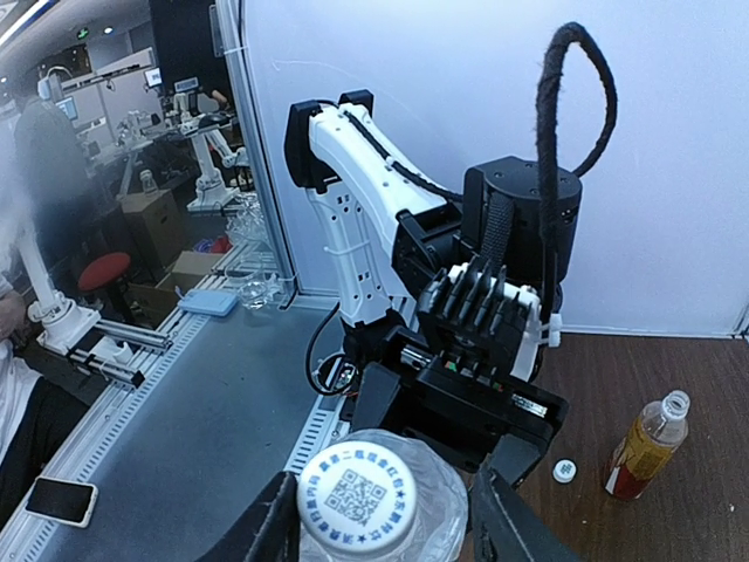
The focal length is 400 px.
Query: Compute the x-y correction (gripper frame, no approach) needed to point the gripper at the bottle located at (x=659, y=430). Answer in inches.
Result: 11.8 in to the right, then 7.8 in down
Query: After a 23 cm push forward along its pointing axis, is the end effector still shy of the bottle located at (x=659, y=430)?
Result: no
